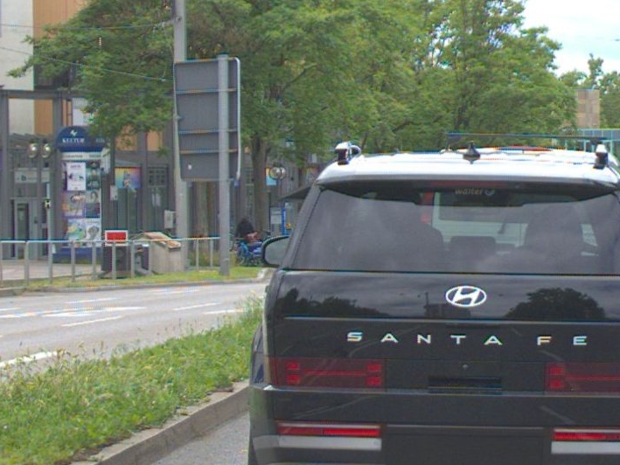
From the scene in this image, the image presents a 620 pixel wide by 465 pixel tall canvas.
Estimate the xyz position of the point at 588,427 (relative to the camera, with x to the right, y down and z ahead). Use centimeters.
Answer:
(108, 75, 1153)

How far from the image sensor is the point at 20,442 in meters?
15.1

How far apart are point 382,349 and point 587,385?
0.81 m

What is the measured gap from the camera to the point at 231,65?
7519 cm

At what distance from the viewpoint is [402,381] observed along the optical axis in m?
11.7

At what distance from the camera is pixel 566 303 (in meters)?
11.5

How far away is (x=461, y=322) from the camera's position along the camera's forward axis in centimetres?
1157

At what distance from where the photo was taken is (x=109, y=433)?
1552 cm

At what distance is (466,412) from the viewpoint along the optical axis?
11.4 m

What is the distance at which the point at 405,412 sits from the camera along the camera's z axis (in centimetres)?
1164

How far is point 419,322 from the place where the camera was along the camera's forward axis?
1159cm

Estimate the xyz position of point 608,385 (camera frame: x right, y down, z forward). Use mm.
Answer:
(1160, 594, 11635)

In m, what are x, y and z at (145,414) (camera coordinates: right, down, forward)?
(-0.94, 1.03, 17.18)

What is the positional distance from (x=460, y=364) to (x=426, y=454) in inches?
15.1

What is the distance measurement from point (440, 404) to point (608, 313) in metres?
0.74
